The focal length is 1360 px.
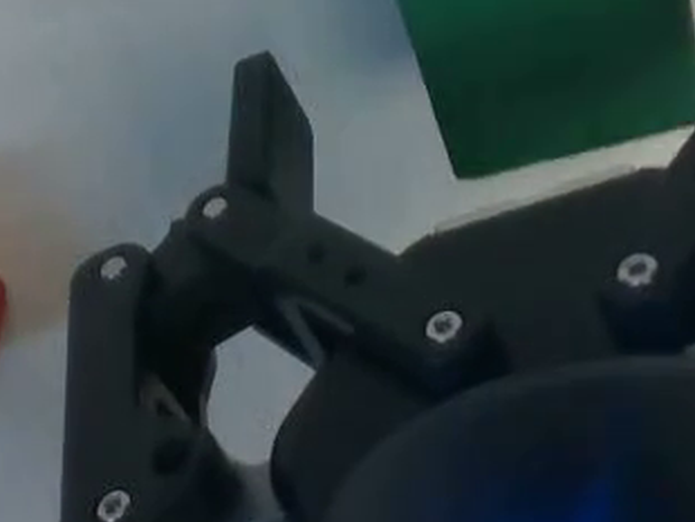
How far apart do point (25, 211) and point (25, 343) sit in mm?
45

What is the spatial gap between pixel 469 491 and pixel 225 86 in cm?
20.3

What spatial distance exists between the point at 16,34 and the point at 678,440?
0.709ft

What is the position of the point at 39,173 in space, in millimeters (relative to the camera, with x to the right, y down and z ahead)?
(-73, -21, 320)

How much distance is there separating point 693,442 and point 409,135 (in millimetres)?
211

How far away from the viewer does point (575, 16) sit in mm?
240

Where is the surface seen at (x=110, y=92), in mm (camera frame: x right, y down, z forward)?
(-54, -38, 306)

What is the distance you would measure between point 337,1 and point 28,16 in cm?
6.7

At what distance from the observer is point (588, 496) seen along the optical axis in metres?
0.111

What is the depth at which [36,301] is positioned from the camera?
348 mm

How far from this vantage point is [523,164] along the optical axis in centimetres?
26.3

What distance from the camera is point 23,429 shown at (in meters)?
0.379

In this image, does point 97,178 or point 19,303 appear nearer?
point 97,178

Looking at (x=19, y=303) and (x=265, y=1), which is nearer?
(x=265, y=1)

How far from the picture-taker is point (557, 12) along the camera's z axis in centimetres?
23.9

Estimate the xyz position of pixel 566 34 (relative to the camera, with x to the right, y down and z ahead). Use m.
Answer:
(0.039, -0.040, 0.242)

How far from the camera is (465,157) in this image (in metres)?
0.261

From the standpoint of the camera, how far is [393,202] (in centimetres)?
33.2

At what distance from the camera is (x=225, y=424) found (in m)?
0.382

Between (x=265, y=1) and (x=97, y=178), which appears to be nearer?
(x=265, y=1)

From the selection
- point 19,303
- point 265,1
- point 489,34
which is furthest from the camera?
point 19,303

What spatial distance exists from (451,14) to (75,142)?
0.113m

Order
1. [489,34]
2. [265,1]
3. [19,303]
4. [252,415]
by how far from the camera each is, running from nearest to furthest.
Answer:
[489,34], [265,1], [19,303], [252,415]
